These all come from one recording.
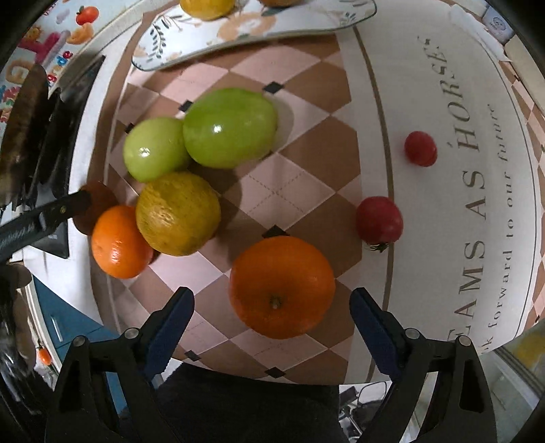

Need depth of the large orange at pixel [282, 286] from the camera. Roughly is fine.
I'd say 11 centimeters.
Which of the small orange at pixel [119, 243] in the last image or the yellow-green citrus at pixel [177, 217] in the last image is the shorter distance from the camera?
The yellow-green citrus sits closer.
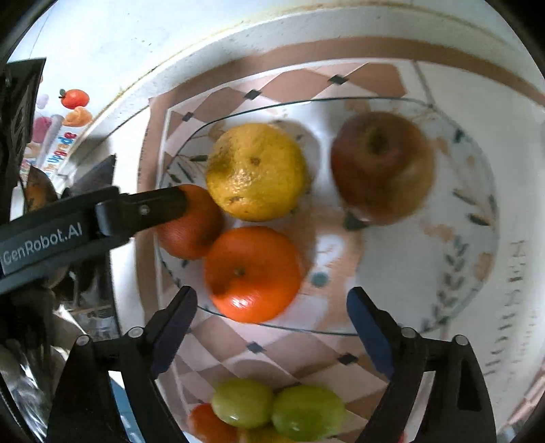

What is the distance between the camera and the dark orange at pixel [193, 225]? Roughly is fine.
Approximately 14 centimeters.
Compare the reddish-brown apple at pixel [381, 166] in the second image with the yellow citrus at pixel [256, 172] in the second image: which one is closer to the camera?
That's the reddish-brown apple.
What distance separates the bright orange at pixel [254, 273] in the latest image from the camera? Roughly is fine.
The camera is 11 centimeters from the bright orange at pixel [254, 273] in the latest image.
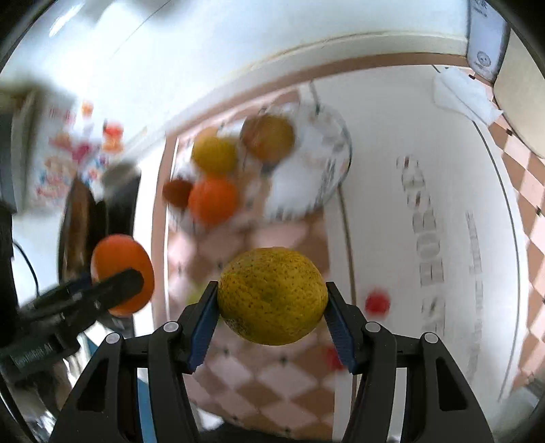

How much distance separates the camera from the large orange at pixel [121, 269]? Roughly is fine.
Roughly 11 centimeters.
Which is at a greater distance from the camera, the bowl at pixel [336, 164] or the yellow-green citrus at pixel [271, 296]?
The bowl.
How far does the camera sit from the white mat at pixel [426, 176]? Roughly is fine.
Somewhere near 18 centimeters.
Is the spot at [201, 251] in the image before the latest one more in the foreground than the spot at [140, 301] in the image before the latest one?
Yes.
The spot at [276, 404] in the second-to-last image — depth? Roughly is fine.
13 centimeters, roughly.
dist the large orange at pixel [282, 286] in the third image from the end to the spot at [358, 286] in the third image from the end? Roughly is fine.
About 7 centimeters.
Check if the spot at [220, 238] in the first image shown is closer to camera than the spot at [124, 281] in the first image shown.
Yes.
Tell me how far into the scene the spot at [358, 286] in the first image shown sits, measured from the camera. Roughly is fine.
That's 14 centimeters.
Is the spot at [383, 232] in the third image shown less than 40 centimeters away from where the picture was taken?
Yes.
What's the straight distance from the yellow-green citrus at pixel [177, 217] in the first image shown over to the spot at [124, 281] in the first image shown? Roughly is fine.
About 15 centimeters.
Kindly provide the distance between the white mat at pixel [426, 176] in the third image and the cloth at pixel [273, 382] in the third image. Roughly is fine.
Around 31 centimeters, point to point.
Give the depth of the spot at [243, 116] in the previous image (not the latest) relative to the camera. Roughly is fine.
About 15 centimeters.
